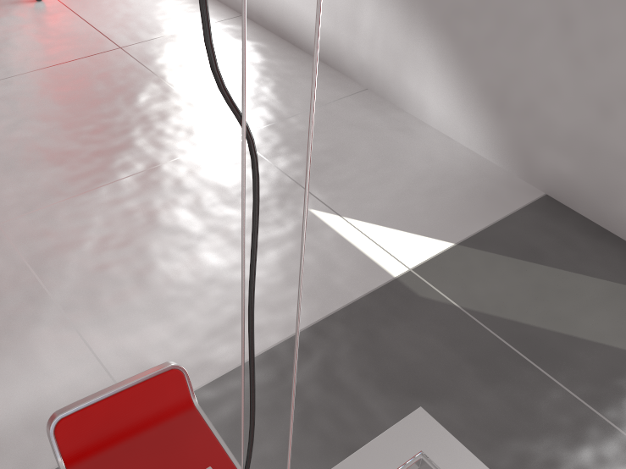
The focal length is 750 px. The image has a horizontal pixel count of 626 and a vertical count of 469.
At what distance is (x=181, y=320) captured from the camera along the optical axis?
134 inches

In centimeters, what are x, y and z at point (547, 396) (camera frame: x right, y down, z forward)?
(98, 67, 319)

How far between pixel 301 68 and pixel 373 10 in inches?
29.8

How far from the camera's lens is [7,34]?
218 inches

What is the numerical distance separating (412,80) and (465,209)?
1088 millimetres

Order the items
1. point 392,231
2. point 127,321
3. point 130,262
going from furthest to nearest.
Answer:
point 392,231
point 130,262
point 127,321

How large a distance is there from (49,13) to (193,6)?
1149 mm

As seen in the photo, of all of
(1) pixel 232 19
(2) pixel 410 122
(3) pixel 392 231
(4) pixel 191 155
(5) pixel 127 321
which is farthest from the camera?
(1) pixel 232 19

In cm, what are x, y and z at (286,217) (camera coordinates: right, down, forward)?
(-14, -9, 402)

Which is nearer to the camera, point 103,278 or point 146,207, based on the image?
point 103,278

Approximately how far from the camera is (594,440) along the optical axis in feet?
9.96

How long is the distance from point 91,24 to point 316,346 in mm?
3668

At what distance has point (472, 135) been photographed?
15.1 feet

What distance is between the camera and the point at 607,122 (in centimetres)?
385

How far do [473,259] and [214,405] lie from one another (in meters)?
1.55

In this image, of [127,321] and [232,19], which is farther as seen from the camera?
[232,19]

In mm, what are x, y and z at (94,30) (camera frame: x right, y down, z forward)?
(-1683, -1575, 5683)

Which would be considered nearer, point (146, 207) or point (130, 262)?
point (130, 262)

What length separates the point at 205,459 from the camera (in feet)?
6.57

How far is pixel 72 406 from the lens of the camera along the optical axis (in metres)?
1.97

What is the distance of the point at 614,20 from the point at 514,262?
126 centimetres

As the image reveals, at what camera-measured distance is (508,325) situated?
11.5ft

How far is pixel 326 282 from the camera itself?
365 centimetres
